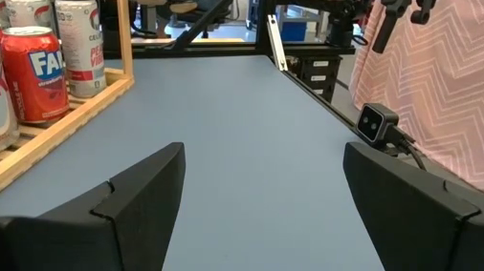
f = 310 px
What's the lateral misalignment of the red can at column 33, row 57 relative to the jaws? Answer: It's 25.6 centimeters to the left.
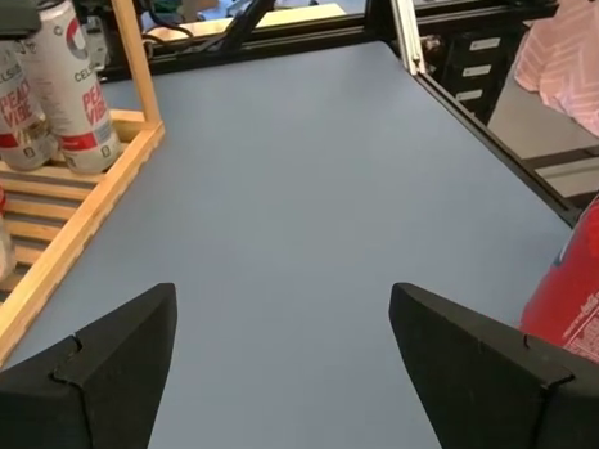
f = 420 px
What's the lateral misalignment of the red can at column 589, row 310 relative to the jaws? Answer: It's 15.6 centimeters to the right.
